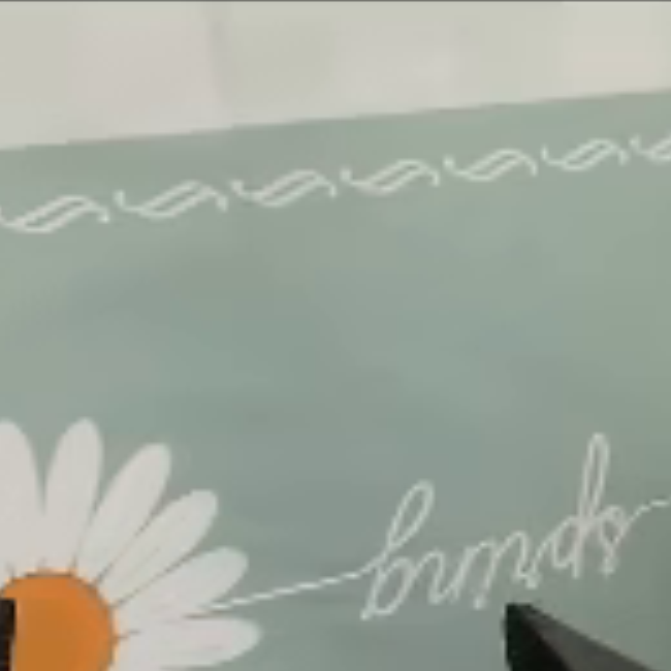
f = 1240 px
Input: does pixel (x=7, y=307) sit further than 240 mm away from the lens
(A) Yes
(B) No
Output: A
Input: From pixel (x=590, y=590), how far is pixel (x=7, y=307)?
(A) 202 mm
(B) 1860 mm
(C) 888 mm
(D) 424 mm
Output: A
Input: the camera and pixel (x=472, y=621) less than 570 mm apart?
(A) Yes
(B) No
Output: A
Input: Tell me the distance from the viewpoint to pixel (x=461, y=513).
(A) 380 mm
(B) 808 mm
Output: A
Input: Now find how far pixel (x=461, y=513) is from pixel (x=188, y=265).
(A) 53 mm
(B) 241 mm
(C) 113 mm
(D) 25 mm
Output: C
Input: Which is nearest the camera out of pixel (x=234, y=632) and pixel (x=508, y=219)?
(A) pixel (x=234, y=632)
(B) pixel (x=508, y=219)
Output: A
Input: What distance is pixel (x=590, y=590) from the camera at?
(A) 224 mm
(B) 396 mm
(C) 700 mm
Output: B
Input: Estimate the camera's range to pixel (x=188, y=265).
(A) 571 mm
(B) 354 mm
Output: B
